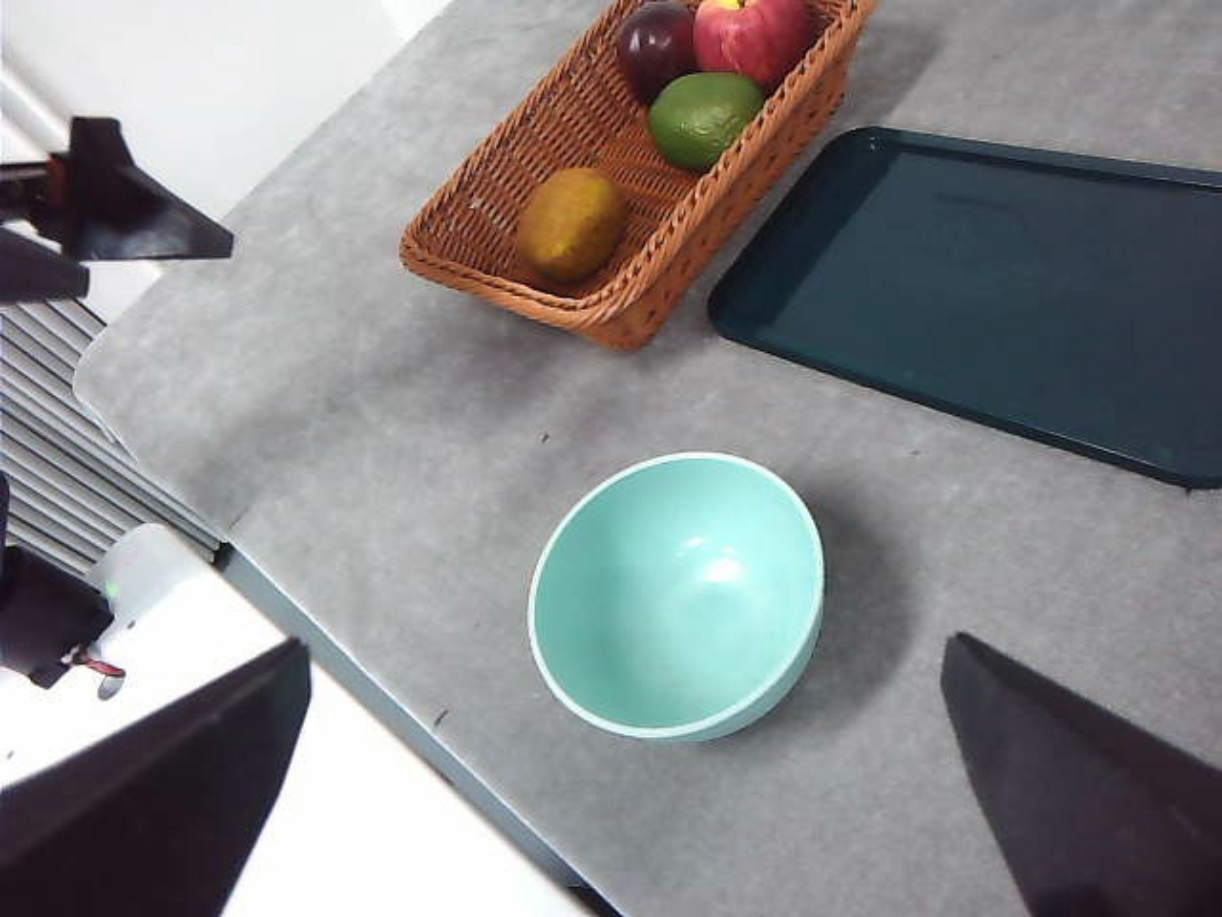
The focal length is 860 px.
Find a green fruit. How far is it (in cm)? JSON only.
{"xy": [707, 121], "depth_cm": 49.3}
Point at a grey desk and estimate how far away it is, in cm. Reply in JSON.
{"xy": [380, 419], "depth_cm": 54.1}
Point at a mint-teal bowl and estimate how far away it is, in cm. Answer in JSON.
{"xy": [676, 597], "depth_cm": 38.8}
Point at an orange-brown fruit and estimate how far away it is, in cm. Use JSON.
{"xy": [568, 224], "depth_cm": 48.5}
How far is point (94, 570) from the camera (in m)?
0.565
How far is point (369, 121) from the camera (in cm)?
77.8
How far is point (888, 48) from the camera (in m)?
0.551
